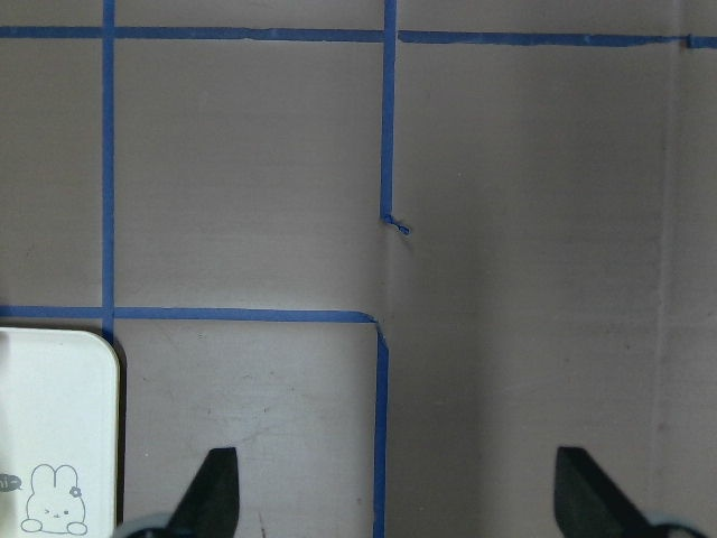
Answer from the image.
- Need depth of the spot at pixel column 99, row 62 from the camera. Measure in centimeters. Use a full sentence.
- The z-distance from the camera to the spot at pixel column 99, row 62 is 44.3 cm.
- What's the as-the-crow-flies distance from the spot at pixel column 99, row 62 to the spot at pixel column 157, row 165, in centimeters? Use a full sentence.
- The distance separating the spot at pixel column 99, row 62 and the spot at pixel column 157, row 165 is roughly 10.0 cm.
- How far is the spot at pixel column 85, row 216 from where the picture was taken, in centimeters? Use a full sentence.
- Relative to the camera, the spot at pixel column 85, row 216 sits at a depth of 44.9 cm.
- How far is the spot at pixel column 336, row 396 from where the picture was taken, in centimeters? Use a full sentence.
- The distance from the camera to the spot at pixel column 336, row 396 is 45.4 cm.
